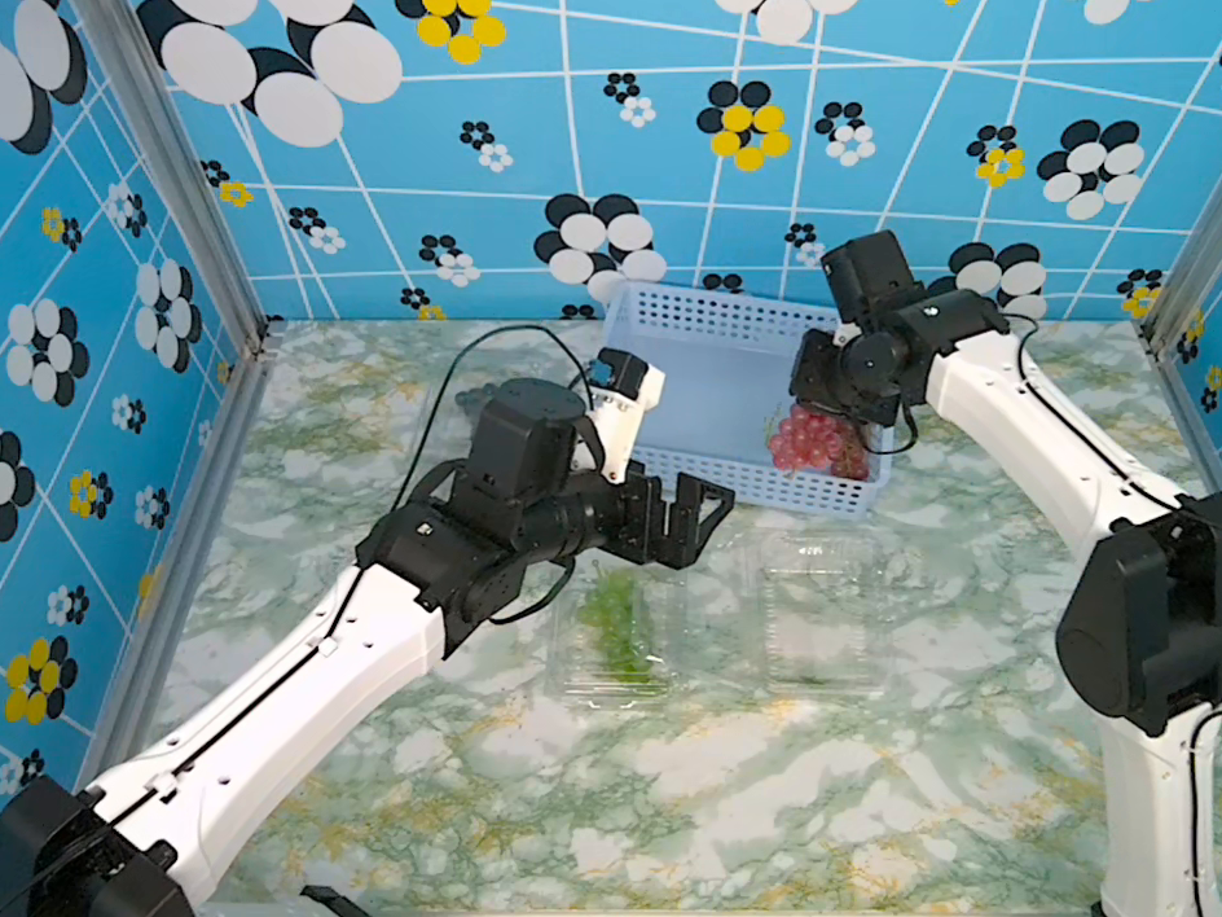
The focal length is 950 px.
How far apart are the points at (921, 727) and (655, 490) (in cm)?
42.0
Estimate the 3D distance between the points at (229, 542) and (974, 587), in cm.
79.8
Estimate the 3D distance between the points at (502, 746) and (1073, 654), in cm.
52.6
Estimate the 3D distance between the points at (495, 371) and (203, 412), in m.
0.359
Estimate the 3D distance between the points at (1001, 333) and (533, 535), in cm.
35.5
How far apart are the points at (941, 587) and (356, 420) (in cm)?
69.7
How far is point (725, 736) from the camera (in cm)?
89.8
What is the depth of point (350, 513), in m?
1.056
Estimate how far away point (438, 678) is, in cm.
93.2
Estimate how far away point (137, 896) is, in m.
0.395
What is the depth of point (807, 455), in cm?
92.7
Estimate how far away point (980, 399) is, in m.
0.639
